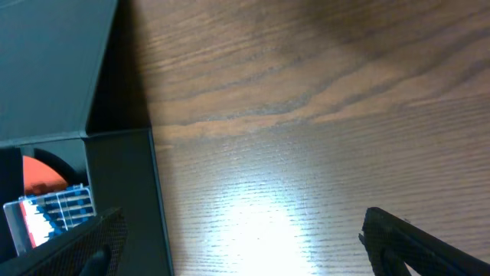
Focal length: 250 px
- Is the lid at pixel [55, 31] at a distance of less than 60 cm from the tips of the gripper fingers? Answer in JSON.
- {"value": true}
